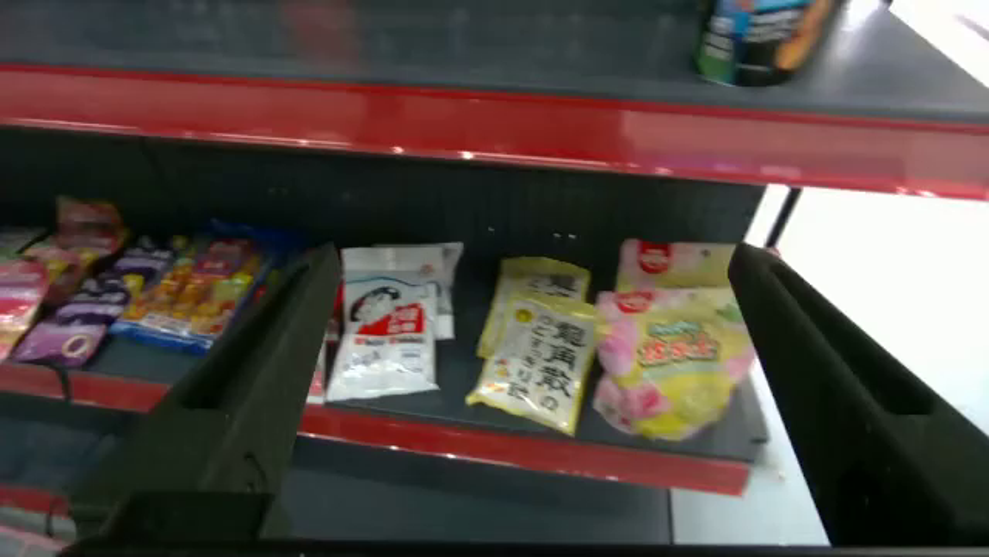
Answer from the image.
I'm about to grab the white pack at (387, 355). How wide is it? Tell me briefly.
Somewhere near 12.1 centimetres.
